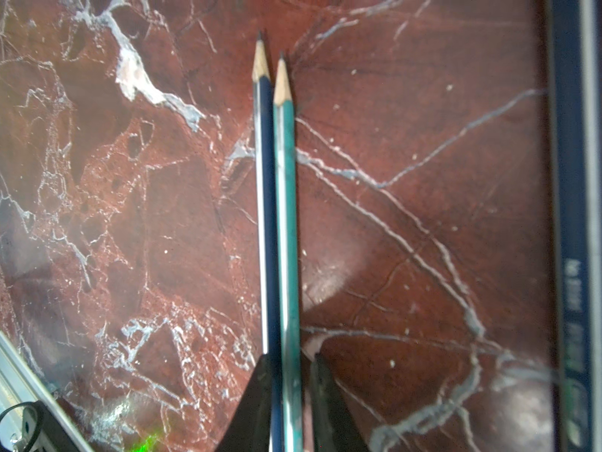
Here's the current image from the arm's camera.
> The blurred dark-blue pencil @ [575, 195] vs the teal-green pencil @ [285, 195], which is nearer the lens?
blurred dark-blue pencil
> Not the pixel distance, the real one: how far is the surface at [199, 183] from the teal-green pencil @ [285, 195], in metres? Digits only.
0.046
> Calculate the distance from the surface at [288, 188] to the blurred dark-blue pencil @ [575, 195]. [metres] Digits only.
0.074
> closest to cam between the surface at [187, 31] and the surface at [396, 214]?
surface at [396, 214]
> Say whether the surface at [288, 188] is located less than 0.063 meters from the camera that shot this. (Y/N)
N
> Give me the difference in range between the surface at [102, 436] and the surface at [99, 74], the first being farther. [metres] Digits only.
0.043
